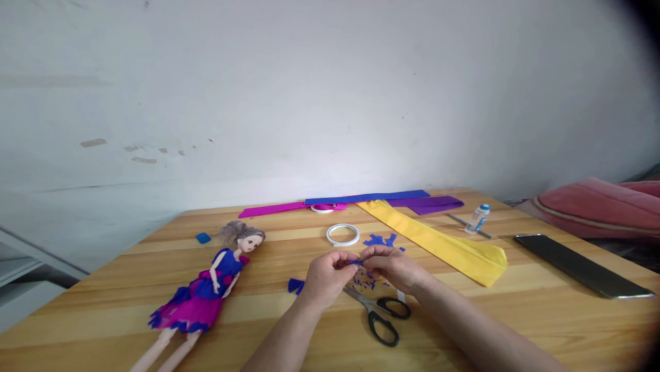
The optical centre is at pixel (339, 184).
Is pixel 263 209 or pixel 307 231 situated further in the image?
pixel 263 209

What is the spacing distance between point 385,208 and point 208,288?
0.51 meters

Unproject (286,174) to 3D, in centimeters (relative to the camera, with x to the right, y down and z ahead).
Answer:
(-20.3, -5.1, 62.4)

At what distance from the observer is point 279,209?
60.9 centimetres

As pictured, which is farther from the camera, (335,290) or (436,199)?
(436,199)

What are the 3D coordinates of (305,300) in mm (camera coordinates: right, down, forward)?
(-46, 214, 227)

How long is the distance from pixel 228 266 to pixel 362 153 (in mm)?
573

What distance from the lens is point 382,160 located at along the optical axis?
2.094 feet

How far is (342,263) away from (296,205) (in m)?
0.36

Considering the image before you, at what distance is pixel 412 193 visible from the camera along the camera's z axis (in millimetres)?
680

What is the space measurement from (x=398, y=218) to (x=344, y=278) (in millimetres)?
326

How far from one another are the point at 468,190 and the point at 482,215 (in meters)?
0.31

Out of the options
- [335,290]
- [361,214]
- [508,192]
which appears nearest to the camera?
[335,290]

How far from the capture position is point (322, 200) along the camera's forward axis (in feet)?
2.08

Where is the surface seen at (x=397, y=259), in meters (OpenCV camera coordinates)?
(0.097, 0.164, 0.267)

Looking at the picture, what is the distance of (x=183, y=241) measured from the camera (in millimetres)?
459

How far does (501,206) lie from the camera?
583 millimetres

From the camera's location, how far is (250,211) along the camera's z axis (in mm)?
611

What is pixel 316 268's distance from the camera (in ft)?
0.85

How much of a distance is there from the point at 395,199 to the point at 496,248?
322 mm

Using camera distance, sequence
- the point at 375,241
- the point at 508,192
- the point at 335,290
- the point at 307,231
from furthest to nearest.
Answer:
the point at 508,192 → the point at 307,231 → the point at 375,241 → the point at 335,290

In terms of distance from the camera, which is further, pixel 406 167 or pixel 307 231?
pixel 406 167

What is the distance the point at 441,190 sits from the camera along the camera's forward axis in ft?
2.19
